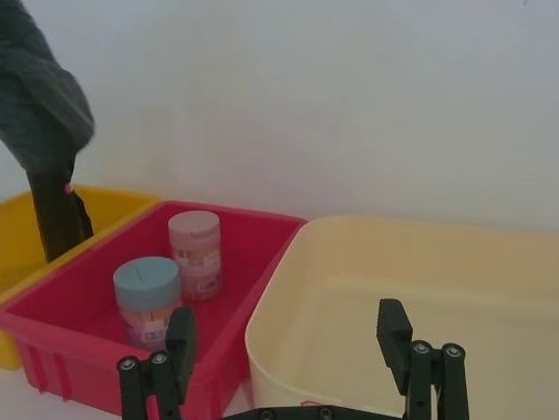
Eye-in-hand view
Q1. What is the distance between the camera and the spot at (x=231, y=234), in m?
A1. 0.475 m

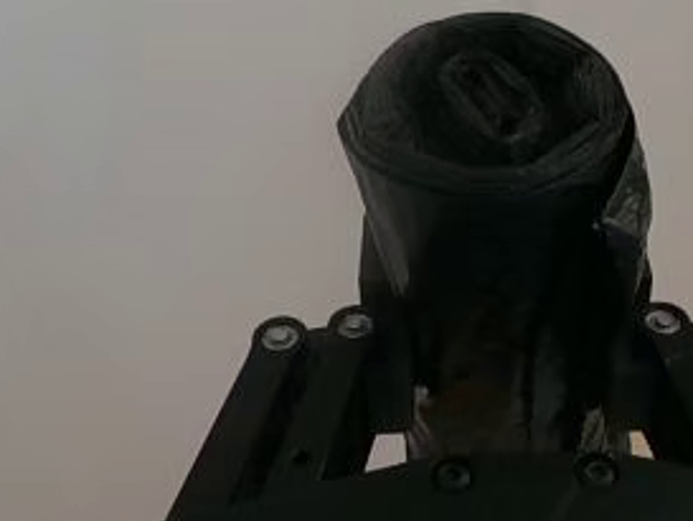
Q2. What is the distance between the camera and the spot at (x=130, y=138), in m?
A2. 0.456 m

